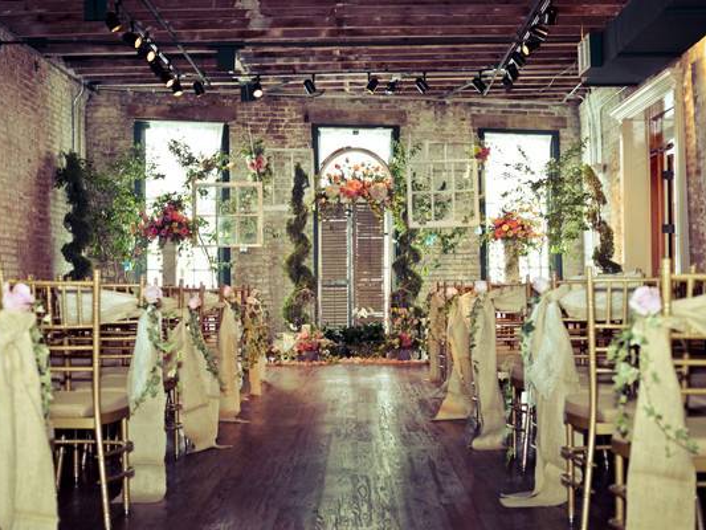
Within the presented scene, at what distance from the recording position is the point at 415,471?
213 inches

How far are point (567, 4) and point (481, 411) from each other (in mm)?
4856

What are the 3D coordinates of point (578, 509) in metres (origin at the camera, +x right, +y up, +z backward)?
(1.03, -1.12, -4.53)

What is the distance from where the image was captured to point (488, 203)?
563 inches

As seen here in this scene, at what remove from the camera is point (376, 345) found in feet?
42.8

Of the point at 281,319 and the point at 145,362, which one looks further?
the point at 281,319

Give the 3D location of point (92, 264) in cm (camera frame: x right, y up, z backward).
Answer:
(-321, 1, -1213)

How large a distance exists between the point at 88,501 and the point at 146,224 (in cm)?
707

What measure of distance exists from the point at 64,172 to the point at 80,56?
1411mm

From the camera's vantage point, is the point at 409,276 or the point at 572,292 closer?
the point at 572,292

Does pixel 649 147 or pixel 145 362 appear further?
pixel 649 147

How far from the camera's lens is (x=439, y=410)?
25.3ft

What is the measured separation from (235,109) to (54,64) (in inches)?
112

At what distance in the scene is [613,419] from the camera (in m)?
3.90

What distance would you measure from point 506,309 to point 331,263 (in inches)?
314

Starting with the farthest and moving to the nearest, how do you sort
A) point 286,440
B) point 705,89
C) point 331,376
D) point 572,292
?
point 331,376, point 705,89, point 286,440, point 572,292

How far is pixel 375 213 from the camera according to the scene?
542 inches

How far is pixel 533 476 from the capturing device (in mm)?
5308

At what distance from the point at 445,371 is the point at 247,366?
1.94m

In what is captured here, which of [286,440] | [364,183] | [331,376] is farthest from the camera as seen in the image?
[364,183]

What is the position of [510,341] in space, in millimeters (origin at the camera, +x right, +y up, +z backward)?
(1109, -536, -6962)

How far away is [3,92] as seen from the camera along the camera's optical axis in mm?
10209

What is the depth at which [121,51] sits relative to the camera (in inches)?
434
